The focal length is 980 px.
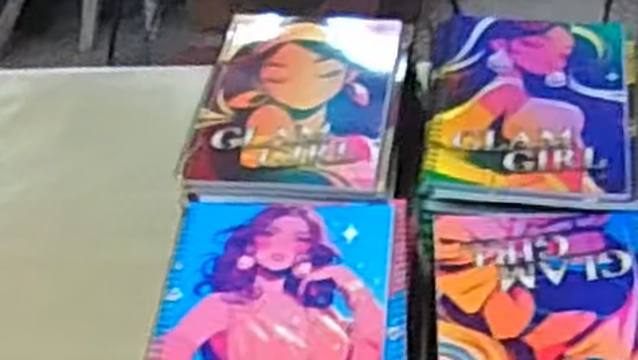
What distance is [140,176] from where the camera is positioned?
0.89 metres

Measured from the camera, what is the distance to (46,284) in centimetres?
82.7

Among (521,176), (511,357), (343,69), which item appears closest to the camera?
(511,357)

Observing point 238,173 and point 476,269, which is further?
point 238,173

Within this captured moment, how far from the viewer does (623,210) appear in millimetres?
682

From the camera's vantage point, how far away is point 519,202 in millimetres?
704

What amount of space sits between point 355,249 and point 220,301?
3.85 inches

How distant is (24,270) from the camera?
838 millimetres

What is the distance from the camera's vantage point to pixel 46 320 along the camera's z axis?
80.7 centimetres

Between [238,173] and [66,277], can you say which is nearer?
[238,173]

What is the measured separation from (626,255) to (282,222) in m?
0.24

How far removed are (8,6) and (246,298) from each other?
2.19 meters

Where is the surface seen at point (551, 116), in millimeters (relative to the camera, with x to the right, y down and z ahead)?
(183, -50, 756)

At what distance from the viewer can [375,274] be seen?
65.5 centimetres

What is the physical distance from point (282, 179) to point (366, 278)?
123mm

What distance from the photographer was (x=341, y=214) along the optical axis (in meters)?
0.70

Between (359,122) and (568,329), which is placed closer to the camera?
(568,329)

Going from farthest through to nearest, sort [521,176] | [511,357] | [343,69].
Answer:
1. [343,69]
2. [521,176]
3. [511,357]

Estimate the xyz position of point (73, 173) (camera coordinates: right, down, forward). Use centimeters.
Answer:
(-22.2, -0.6, 90.5)

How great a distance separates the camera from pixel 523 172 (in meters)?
0.72

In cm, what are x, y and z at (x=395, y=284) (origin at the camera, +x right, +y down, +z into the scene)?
(5.1, 7.0, 65.3)

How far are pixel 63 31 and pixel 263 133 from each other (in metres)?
2.09

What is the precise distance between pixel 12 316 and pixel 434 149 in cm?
36.6
